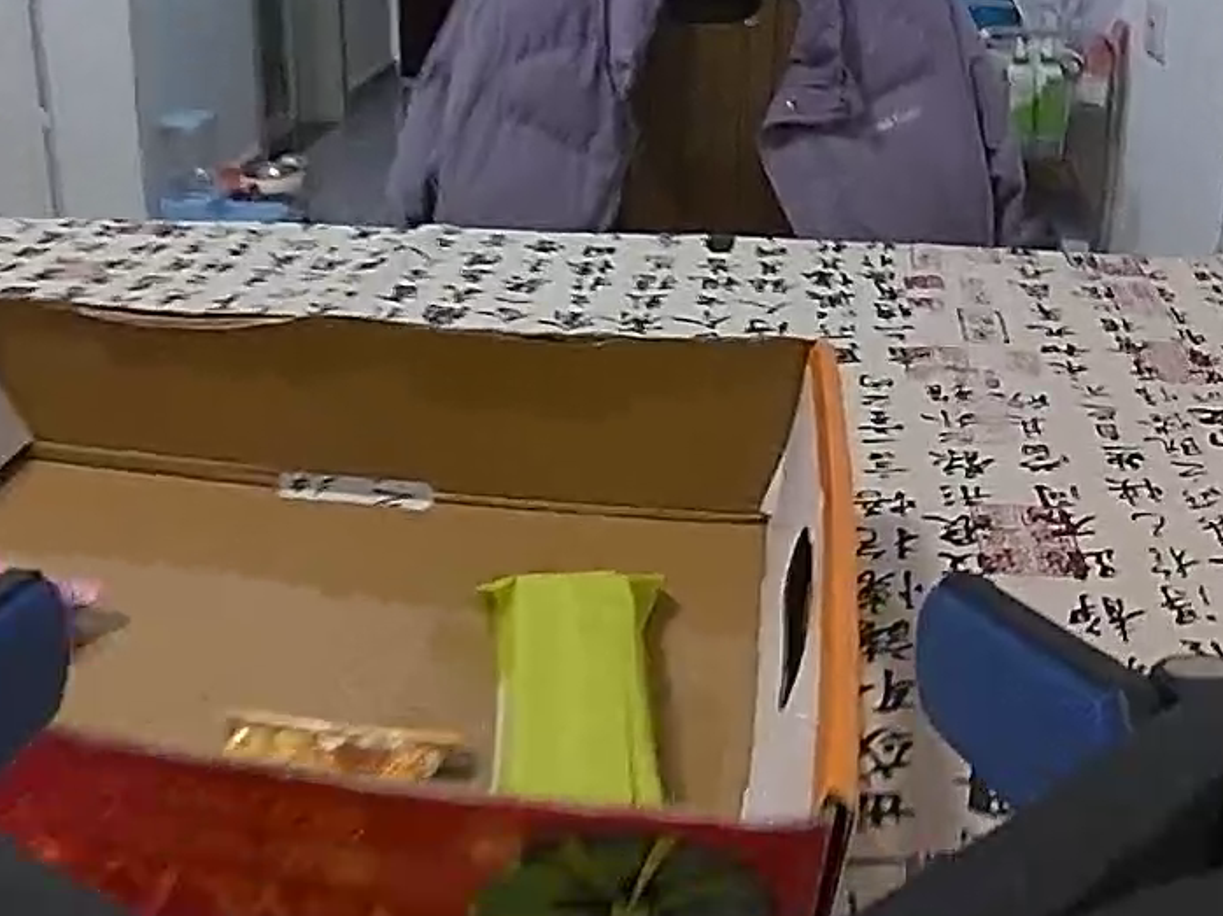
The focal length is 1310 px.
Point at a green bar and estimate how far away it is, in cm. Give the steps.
Location: (575, 687)
Opposite edges: (495, 693), (656, 690)
Size in the image = √((656 − 495)² + (693 − 690)²) = 161 px
Actual size ≈ 4.3 cm
Depth = focal length × actual size / size in the image = 1310 × 4.3 / 161 = 35.0 cm
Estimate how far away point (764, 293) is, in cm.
67.4
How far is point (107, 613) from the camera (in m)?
0.40
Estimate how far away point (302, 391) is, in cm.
46.7
